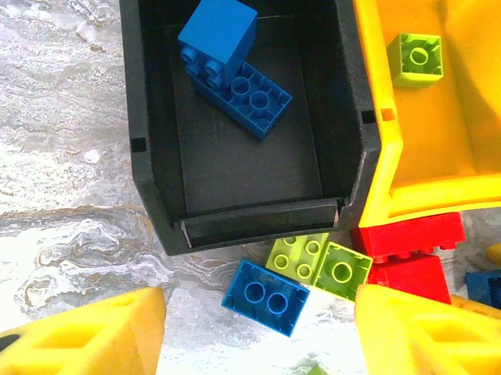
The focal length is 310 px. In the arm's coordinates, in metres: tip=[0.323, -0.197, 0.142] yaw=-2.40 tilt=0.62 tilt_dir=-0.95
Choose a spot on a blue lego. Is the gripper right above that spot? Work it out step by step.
Blue lego: pixel (265, 295)
Going straight down, the gripper lands at: (244, 269)
Gap right in the image: about 0.014 m
Gap up in the image: about -0.017 m
Image right, in the arm's axes = (cos(yaw), sin(yaw)) = (cos(-2.40), sin(-2.40)) = (-0.737, -0.675)
Image up, in the arm's axes = (-sin(yaw), cos(yaw)) = (0.675, -0.737)
Move = gap right * image right + gap up * image up = 0.014 * (-0.737, -0.675) + (-0.017) * (0.675, -0.737) = (-0.022, 0.003) m
Target = tip + move = (0.323, -0.197) + (-0.022, 0.003) = (0.301, -0.194) m
Length of the move = sqrt((-0.022)^2 + 0.003^2) = 0.022 m
Lined up (within 0.02 m)? 0.022 >= 0.02, so no
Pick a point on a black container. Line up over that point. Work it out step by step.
Black container: pixel (137, 117)
Going straight down, the gripper lands at: (244, 269)
Gap right in the image: about -0.054 m
Gap up in the image: about 0.076 m
Image right, in the arm's axes = (cos(yaw), sin(yaw)) = (cos(-2.40), sin(-2.40)) = (-0.737, -0.675)
Image up, in the arm's axes = (-sin(yaw), cos(yaw)) = (0.675, -0.737)
Move = gap right * image right + gap up * image up = -0.054 * (-0.737, -0.675) + 0.076 * (0.675, -0.737) = (0.091, -0.020) m
Target = tip + move = (0.323, -0.197) + (0.091, -0.020) = (0.414, -0.217) m
Length of the move = sqrt(0.091^2 + (-0.020)^2) = 0.093 m
Already lined up (within 0.02 m)? 0.093 >= 0.02, so no
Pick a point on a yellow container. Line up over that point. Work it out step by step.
Yellow container: pixel (391, 156)
Going straight down, the gripper lands at: (244, 269)
Gap right in the image: about 0.071 m
Gap up in the image: about 0.060 m
Image right, in the arm's axes = (cos(yaw), sin(yaw)) = (cos(-2.40), sin(-2.40)) = (-0.737, -0.675)
Image up, in the arm's axes = (-sin(yaw), cos(yaw)) = (0.675, -0.737)
Move = gap right * image right + gap up * image up = 0.071 * (-0.737, -0.675) + 0.060 * (0.675, -0.737) = (-0.012, -0.092) m
Target = tip + move = (0.323, -0.197) + (-0.012, -0.092) = (0.311, -0.289) m
Length of the move = sqrt((-0.012)^2 + (-0.092)^2) = 0.093 m
Already lined up (within 0.02 m)? 0.093 >= 0.02, so no
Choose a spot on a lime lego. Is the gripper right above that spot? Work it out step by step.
Lime lego: pixel (415, 58)
Going straight down, the gripper lands at: (244, 269)
Gap right in the image: about 0.124 m
Gap up in the image: about 0.149 m
Image right, in the arm's axes = (cos(yaw), sin(yaw)) = (cos(-2.40), sin(-2.40)) = (-0.737, -0.675)
Image up, in the arm's axes = (-sin(yaw), cos(yaw)) = (0.675, -0.737)
Move = gap right * image right + gap up * image up = 0.124 * (-0.737, -0.675) + 0.149 * (0.675, -0.737) = (0.009, -0.194) m
Target = tip + move = (0.323, -0.197) + (0.009, -0.194) = (0.332, -0.391) m
Length of the move = sqrt(0.009^2 + (-0.194)^2) = 0.194 m
Lined up (within 0.02 m)? 0.194 >= 0.02, so no
